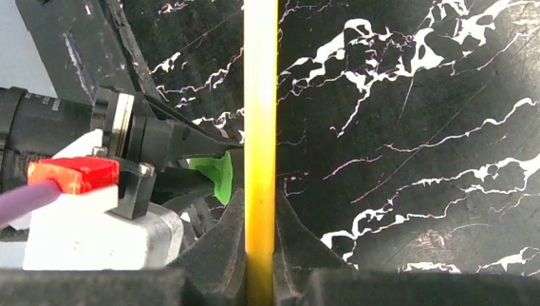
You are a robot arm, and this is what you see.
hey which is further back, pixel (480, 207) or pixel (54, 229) Pixel (480, 207)
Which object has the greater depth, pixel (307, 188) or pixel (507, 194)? Pixel (307, 188)
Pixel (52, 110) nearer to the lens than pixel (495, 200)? Yes
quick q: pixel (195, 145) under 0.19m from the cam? No
